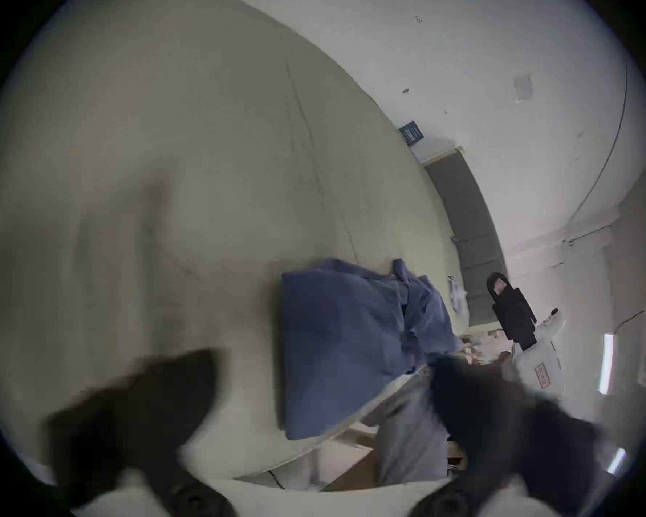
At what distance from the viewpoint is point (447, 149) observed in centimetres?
117.3

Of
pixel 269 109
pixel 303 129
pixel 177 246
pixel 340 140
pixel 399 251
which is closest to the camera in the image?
pixel 177 246

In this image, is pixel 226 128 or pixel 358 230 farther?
pixel 358 230

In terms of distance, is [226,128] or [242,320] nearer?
[242,320]

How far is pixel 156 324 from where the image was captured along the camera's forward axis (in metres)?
0.089

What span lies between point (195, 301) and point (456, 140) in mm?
1671

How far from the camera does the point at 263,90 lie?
0.209 meters

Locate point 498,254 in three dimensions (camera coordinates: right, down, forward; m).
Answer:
(0.959, -0.026, 0.858)

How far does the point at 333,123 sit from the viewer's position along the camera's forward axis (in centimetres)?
32.7

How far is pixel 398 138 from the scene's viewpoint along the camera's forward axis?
0.857 meters

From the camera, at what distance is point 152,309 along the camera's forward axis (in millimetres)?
89

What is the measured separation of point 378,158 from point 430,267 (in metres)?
0.335

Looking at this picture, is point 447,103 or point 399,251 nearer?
point 399,251

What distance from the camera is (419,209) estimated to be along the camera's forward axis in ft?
2.100

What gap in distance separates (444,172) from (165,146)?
58.55 inches

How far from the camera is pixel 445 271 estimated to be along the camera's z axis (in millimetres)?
732

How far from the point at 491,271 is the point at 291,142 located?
116.6cm

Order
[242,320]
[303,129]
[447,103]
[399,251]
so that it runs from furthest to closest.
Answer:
[447,103]
[399,251]
[303,129]
[242,320]

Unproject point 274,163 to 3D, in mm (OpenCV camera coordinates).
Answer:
(-49, -97, 192)

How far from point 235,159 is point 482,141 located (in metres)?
1.744

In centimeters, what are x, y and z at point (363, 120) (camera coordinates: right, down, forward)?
(11.2, -38.6, 48.8)

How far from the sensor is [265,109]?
8.00 inches

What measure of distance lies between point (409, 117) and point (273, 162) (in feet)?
4.041
